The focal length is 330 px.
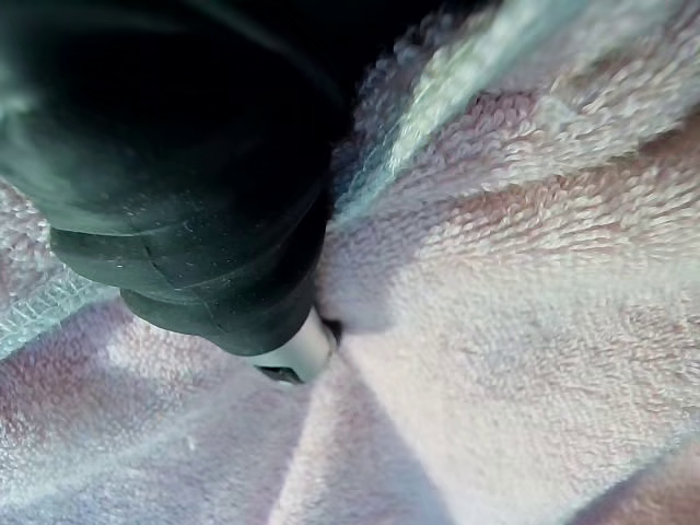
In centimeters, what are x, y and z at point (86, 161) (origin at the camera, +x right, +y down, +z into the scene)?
(-3.7, -1.7, 4.8)

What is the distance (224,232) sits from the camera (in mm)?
57

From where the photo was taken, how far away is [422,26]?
0.070 meters

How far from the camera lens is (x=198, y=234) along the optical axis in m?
0.057

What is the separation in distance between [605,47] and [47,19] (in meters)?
0.111

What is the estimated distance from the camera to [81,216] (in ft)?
0.194

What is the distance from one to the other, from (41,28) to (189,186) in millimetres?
25

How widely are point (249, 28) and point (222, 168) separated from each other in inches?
0.87

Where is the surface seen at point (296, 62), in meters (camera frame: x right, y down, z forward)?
(-0.008, -0.040, 0.061)

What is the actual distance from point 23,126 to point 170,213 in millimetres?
22

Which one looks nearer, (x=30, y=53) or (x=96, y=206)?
(x=30, y=53)

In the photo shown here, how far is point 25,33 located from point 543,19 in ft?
0.298

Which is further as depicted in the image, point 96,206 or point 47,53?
point 96,206

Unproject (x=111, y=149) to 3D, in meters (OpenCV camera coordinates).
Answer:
(-0.032, -0.018, 0.046)

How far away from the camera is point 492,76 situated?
77 mm

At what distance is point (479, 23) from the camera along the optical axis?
0.067 meters

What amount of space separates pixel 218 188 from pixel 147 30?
0.025 m

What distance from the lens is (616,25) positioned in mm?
78

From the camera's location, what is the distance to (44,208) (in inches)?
2.36

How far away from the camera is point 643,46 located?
7.9 centimetres
